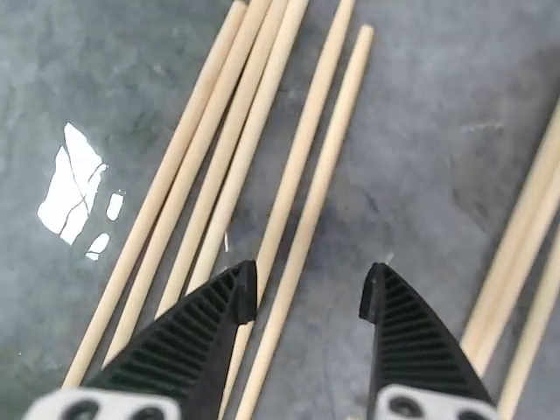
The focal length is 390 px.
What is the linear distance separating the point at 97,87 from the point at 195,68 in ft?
0.11

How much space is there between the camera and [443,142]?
134 mm

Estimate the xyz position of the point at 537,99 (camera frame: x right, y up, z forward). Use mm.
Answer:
(82, 37, 131)

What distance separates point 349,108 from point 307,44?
25 mm

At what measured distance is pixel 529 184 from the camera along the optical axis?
0.13 meters

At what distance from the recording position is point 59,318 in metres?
0.15

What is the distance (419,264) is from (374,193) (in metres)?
0.03

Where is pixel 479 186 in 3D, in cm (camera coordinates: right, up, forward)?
(6.5, 0.8, 13.6)

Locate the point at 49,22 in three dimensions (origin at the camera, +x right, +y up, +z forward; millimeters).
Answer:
(-79, 62, 129)

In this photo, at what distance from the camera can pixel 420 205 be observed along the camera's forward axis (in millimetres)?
138

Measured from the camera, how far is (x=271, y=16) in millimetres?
126

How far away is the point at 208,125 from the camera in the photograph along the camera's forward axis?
5.20 inches

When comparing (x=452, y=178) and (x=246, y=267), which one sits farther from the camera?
(x=452, y=178)

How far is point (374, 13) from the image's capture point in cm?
12.7

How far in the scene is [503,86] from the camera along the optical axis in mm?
131

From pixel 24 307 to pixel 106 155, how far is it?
6.6 cm

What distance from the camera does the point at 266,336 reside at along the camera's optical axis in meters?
0.14

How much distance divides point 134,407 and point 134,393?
1.1 centimetres

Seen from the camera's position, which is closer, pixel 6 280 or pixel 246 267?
pixel 246 267

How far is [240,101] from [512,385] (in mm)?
142
